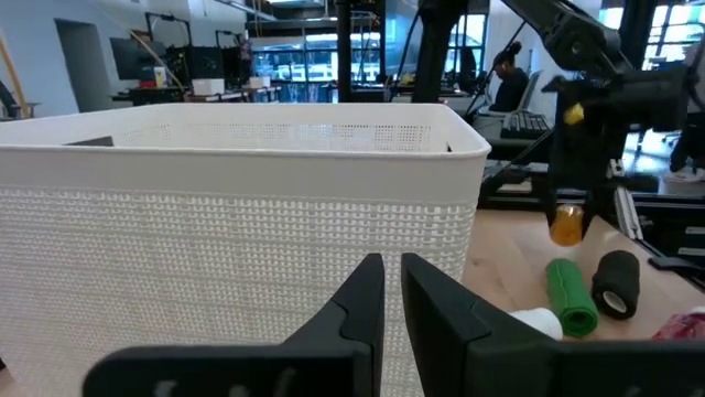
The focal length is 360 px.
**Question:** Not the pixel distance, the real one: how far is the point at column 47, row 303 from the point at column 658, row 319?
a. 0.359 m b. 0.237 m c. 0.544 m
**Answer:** c

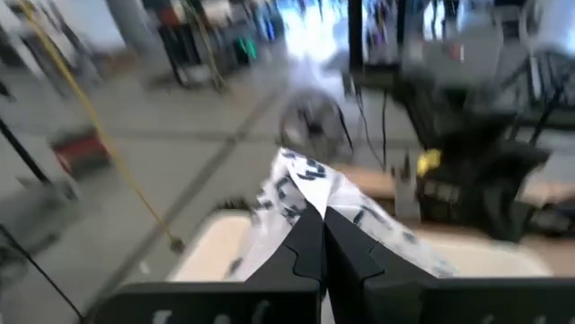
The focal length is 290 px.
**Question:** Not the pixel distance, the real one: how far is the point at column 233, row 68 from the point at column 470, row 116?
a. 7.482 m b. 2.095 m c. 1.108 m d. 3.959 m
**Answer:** d

